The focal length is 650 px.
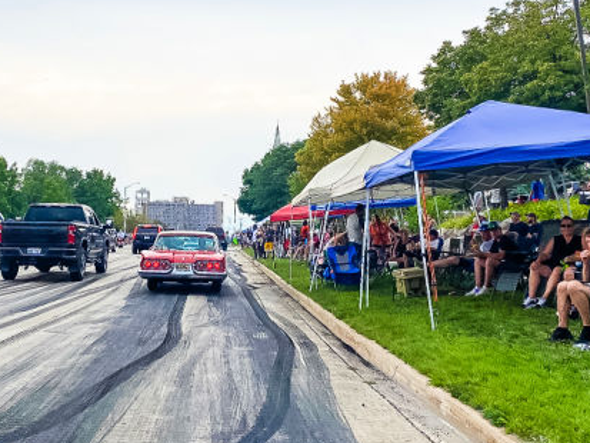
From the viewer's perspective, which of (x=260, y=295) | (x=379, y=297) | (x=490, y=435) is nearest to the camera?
(x=490, y=435)

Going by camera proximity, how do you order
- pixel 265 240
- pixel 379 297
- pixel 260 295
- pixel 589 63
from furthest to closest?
pixel 265 240, pixel 589 63, pixel 260 295, pixel 379 297

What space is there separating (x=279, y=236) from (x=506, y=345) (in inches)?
1476

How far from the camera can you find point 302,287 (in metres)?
17.3

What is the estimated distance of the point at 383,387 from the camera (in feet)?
21.5

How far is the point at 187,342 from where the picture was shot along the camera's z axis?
343 inches

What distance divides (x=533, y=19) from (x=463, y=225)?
1257 cm

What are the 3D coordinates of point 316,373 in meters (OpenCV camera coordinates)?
(0.21, 1.59, 7.02)

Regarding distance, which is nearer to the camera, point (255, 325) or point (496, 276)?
point (255, 325)

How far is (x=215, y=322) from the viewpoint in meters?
10.8

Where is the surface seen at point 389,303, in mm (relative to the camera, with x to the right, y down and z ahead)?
(1689, 1479, 12230)

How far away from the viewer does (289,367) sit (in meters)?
7.23

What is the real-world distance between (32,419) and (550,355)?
506 centimetres

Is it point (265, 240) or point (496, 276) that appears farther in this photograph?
point (265, 240)

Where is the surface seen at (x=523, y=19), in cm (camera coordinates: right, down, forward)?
(1132, -1010, 3300)

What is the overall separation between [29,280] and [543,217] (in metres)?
14.8

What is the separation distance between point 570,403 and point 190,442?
2.81m

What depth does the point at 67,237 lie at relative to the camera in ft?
57.4

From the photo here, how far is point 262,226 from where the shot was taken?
58.7 m

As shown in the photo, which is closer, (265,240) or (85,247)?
(85,247)

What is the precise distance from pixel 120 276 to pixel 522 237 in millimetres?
12795

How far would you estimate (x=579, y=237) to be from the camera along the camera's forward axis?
34.0 ft

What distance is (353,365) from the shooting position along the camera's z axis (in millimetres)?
7664
